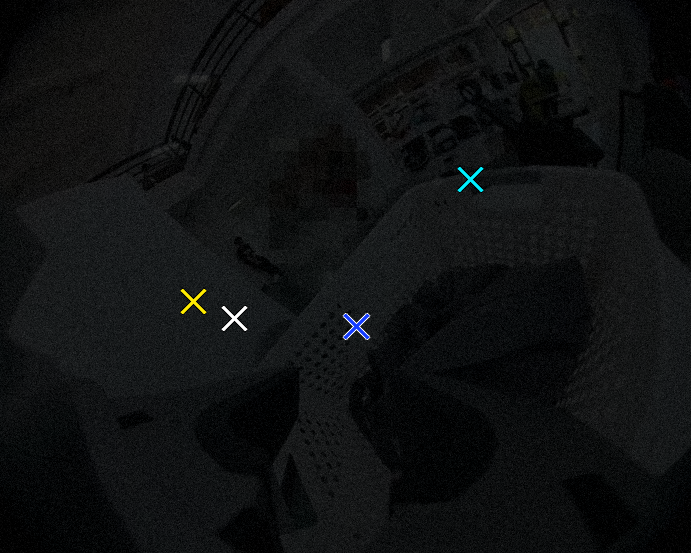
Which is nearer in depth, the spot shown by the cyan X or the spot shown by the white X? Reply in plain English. The spot shown by the cyan X is nearer the lens.
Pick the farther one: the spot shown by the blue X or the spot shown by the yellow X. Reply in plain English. Looks like the spot shown by the yellow X.
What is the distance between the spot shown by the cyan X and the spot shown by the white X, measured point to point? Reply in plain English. approx 1222 millimetres
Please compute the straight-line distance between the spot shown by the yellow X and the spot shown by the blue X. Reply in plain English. Around 1043 millimetres.
